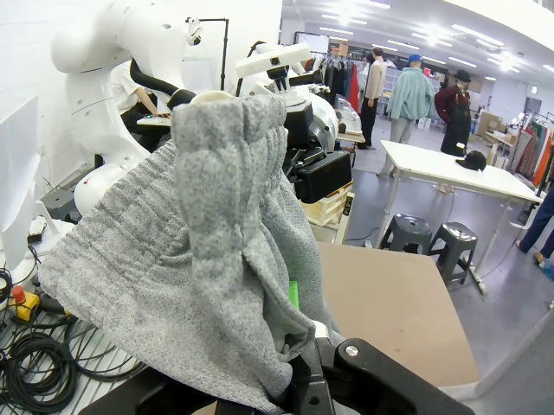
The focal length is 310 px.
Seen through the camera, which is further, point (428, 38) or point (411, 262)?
point (428, 38)

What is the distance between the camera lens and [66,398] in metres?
0.477

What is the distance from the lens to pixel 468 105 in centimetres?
320.5

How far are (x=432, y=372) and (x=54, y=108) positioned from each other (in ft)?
10.743

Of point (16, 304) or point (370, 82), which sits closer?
point (16, 304)

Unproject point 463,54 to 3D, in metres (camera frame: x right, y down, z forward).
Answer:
(3.726, -3.236, 4.935)

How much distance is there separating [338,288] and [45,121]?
2.917 meters

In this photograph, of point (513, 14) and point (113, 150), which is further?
point (513, 14)

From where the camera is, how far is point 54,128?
238.0cm

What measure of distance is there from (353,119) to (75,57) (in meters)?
2.114

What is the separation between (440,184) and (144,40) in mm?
4205

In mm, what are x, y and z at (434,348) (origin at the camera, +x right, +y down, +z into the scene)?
(331, 283, 568)

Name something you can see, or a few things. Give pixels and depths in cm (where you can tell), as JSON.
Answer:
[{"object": "pants", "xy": [209, 258]}, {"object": "table", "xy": [389, 303], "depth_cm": 69.0}]

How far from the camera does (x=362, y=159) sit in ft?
14.984

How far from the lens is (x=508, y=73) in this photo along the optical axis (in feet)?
15.635

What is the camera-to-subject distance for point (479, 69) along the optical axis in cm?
501.3

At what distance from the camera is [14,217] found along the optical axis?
1.921ft

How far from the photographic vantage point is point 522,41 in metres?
3.273
